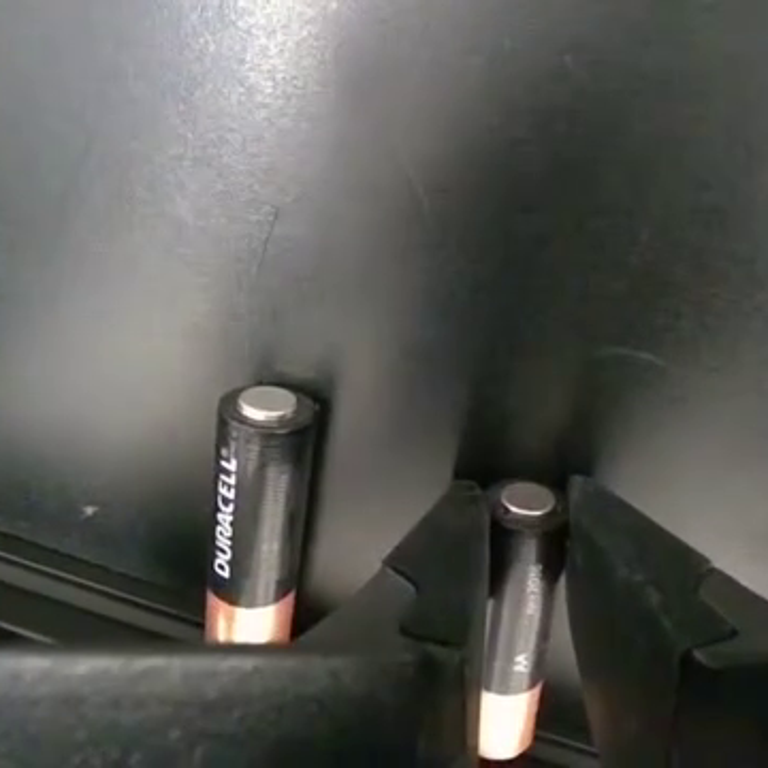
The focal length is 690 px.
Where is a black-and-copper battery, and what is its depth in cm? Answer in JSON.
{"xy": [267, 414], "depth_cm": 9.5}
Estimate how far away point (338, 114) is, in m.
0.087
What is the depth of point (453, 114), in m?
0.086
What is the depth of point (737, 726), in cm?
4.9
